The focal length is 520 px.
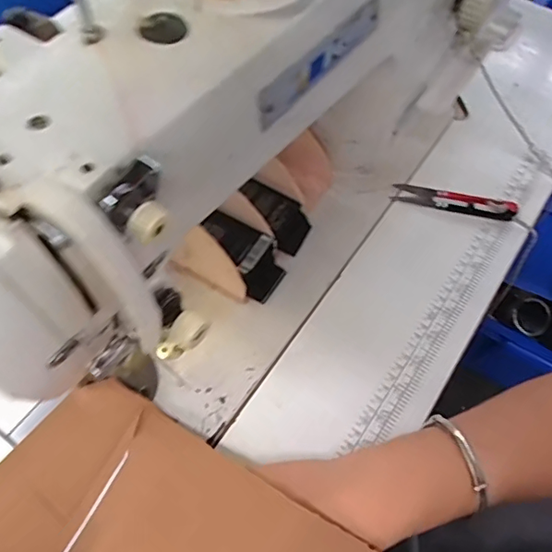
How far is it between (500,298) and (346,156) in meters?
0.524

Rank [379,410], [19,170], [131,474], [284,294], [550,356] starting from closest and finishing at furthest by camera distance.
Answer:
1. [19,170]
2. [131,474]
3. [379,410]
4. [284,294]
5. [550,356]

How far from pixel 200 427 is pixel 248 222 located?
0.155m

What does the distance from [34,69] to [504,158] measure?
428 millimetres

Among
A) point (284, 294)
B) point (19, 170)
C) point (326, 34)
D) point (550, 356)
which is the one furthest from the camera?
point (550, 356)

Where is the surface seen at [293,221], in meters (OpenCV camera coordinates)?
(0.014, -0.045, 0.431)

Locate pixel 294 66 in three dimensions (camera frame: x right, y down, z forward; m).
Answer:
(0.009, -0.103, 0.257)

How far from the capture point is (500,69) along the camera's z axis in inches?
22.46

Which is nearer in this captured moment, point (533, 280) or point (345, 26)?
point (345, 26)

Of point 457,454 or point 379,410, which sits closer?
point 457,454

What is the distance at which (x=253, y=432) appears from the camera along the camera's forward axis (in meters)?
0.362

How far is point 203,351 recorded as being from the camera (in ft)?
1.274

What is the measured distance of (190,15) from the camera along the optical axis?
0.757ft

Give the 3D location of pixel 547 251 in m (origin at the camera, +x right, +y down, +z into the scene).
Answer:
(0.335, -0.030, 0.644)

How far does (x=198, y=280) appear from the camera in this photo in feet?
1.366

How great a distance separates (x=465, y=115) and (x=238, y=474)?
39.7 cm

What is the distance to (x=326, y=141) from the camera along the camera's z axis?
0.441m

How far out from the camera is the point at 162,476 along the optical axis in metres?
0.326

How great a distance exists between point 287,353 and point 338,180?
0.561ft

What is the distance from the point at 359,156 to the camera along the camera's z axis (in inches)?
17.82

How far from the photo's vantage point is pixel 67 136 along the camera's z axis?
0.639ft

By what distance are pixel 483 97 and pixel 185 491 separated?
1.317 feet
